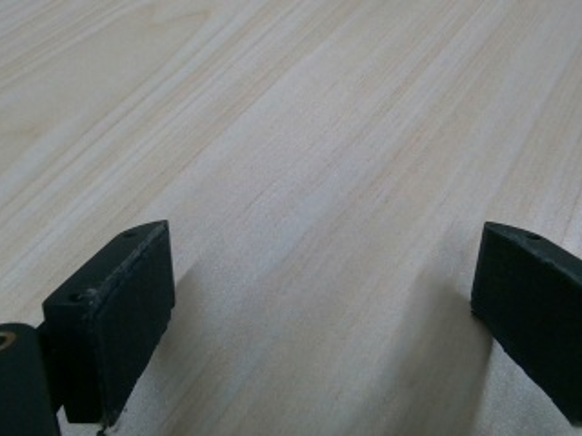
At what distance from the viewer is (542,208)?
12.0 cm

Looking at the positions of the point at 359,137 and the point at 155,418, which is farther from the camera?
the point at 359,137

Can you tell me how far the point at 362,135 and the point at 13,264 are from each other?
0.368ft

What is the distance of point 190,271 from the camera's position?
0.359 feet

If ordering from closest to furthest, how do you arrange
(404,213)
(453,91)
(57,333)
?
(57,333) < (404,213) < (453,91)

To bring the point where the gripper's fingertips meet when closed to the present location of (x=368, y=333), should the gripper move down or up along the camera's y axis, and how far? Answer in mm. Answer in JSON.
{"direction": "down", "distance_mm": 22}

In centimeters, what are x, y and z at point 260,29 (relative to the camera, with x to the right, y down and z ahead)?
(-1.2, -7.5, 15.7)

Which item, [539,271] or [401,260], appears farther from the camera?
[401,260]

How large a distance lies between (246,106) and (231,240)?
0.052m

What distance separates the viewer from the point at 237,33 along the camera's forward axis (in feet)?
0.513

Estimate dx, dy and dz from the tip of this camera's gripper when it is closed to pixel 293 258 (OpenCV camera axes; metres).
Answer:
(-0.008, 0.004, -0.002)

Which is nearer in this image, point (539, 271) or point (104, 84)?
point (539, 271)

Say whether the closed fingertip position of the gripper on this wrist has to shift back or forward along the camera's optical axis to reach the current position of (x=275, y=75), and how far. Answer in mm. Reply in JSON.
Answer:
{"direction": "forward", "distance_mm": 32}

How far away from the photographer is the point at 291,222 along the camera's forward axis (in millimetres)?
117

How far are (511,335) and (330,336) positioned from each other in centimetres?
4.1

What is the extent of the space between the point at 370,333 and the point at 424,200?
45 mm

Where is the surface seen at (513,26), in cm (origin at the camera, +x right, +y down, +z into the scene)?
(9.1, -7.8, 16.0)

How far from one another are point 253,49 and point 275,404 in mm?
124

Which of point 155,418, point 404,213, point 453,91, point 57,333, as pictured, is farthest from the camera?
point 453,91

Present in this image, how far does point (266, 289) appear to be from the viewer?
0.351ft

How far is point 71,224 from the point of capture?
4.56 inches

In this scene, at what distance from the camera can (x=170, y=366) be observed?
0.320 feet

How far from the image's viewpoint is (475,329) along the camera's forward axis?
10.2 cm

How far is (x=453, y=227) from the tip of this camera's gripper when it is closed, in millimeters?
39

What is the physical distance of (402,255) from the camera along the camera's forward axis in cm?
11.2

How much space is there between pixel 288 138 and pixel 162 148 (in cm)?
4.1

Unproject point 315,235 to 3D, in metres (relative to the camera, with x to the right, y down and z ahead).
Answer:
(0.007, 0.005, 0.115)
